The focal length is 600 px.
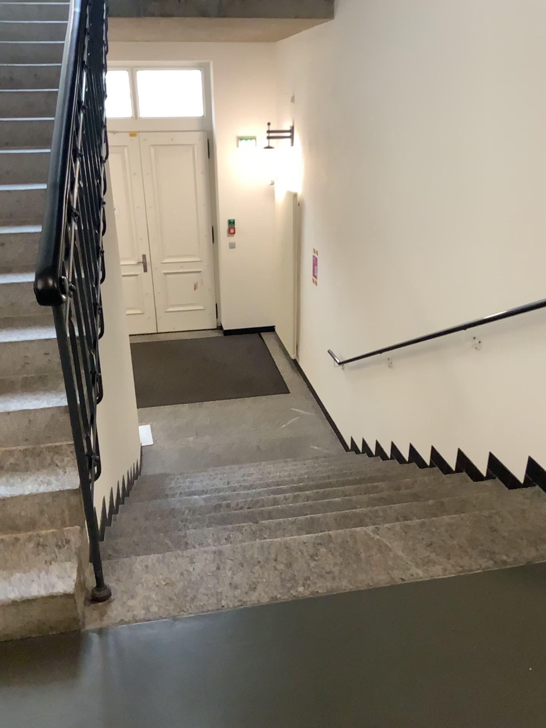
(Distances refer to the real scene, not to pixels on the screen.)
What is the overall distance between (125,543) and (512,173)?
229cm

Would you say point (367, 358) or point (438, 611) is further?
point (367, 358)

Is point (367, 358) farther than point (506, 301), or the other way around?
point (367, 358)

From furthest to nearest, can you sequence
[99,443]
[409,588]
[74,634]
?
[99,443]
[409,588]
[74,634]

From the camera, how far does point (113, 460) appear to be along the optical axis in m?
3.41

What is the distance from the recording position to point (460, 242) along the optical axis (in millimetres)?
3207

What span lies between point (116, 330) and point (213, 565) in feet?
7.58

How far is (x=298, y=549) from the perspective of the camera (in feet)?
7.04

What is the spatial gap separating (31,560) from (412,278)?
2.82m

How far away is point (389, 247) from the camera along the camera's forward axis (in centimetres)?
416

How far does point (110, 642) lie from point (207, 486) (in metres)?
1.95

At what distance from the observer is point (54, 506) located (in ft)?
6.47

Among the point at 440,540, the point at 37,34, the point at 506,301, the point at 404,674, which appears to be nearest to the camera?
the point at 404,674

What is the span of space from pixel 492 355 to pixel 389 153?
171cm

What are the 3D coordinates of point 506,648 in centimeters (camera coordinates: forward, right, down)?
(174, 67, 84)

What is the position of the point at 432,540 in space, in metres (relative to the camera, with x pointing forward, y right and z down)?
(2.16, 0.57, 0.66)

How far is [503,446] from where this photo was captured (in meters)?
2.98

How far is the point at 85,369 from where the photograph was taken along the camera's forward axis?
1.62 metres

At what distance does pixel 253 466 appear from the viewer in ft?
14.3

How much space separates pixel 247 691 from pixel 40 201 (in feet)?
8.49

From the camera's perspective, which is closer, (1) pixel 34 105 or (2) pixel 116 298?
(1) pixel 34 105

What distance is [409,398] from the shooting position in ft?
13.4

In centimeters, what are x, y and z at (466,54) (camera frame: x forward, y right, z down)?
(298, 96, -149)
